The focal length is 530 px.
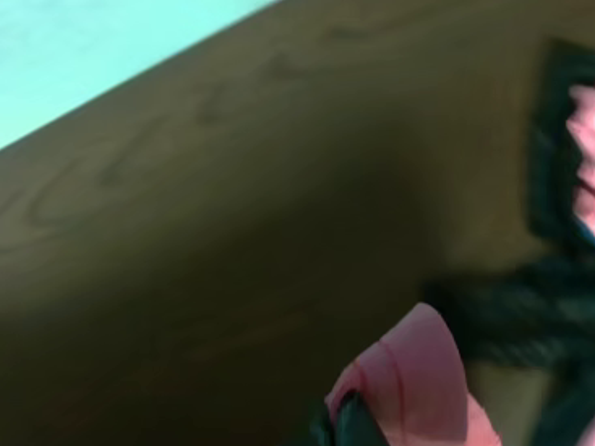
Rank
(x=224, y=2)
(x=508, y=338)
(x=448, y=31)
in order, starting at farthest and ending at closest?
1. (x=224, y=2)
2. (x=448, y=31)
3. (x=508, y=338)

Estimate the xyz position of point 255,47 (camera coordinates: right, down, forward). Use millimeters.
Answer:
(-46, -195, 597)

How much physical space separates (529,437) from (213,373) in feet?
0.98

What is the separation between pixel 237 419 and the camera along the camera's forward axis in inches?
19.92

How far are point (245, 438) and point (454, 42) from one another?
441 mm

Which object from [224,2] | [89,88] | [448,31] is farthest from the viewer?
[89,88]

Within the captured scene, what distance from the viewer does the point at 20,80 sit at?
0.58 meters

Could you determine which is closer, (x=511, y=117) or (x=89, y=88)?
(x=511, y=117)

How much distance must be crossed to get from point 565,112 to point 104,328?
510 millimetres

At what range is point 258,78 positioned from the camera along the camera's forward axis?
1.926 feet

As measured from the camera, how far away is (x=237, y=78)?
595 millimetres

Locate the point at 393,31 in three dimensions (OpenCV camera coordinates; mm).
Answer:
(101, -199, 551)

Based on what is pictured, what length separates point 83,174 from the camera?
0.63 meters

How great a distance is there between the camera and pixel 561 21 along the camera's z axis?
49.9cm

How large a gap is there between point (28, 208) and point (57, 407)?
0.23m

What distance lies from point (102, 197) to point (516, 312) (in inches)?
17.99

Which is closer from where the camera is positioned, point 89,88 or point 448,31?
point 448,31

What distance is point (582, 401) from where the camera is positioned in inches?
15.97

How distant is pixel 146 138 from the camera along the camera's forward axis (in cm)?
61.4

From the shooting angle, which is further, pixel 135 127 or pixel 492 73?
pixel 135 127

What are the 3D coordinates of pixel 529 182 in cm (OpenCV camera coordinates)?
(21.3, -3.7, 47.0)

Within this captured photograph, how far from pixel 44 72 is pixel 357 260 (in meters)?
0.39

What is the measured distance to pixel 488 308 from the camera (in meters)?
0.46
